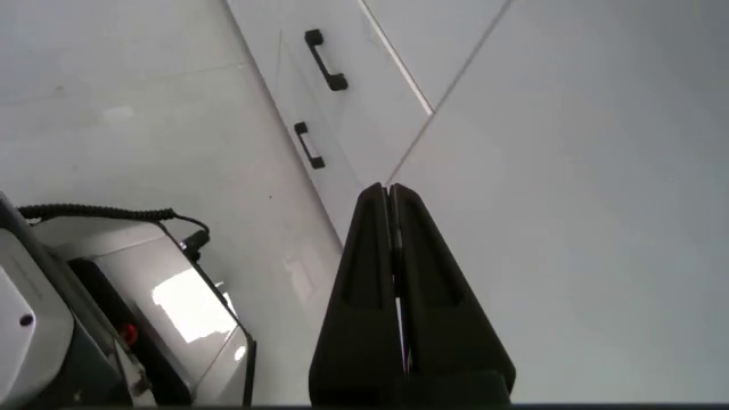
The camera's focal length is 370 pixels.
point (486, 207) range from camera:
13.9 inches.
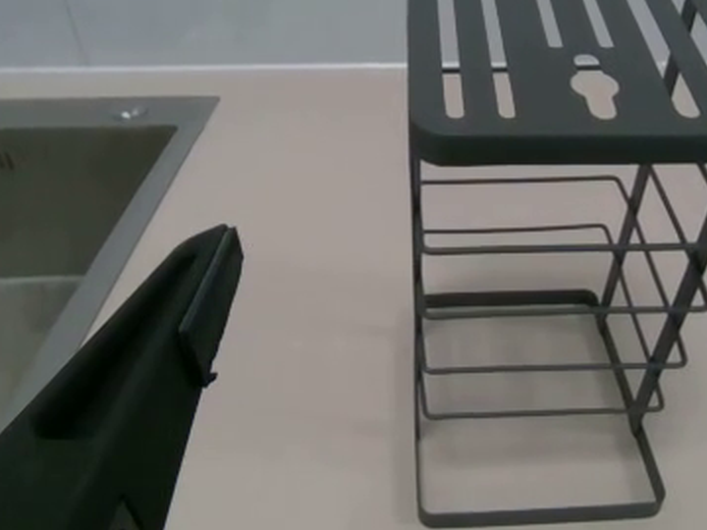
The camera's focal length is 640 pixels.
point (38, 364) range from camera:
15.3 inches.
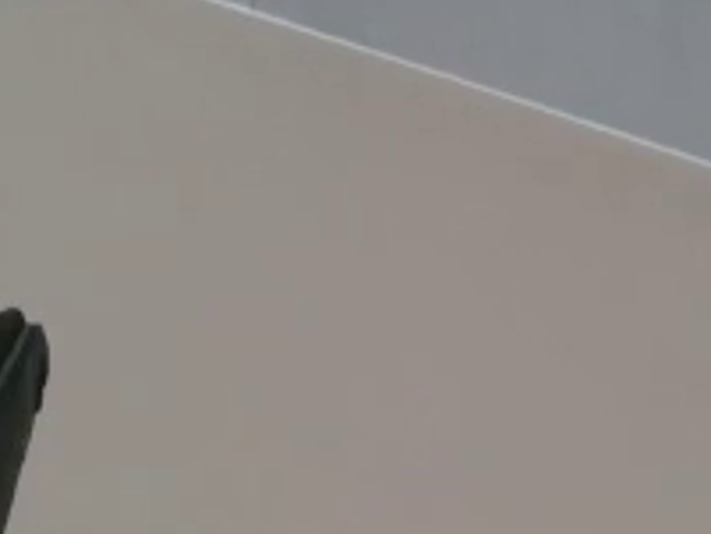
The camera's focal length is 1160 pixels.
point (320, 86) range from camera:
21.6 inches.
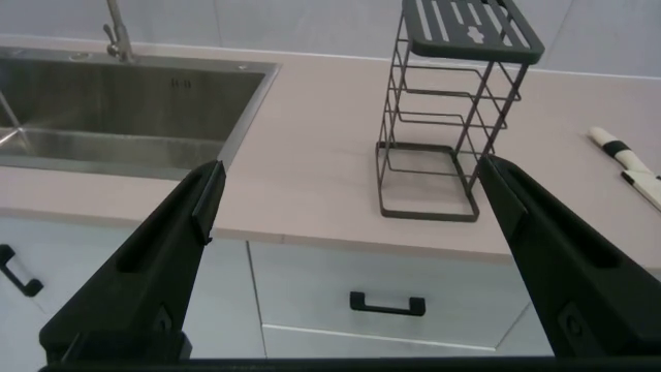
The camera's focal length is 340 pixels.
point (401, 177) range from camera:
17.2 inches.
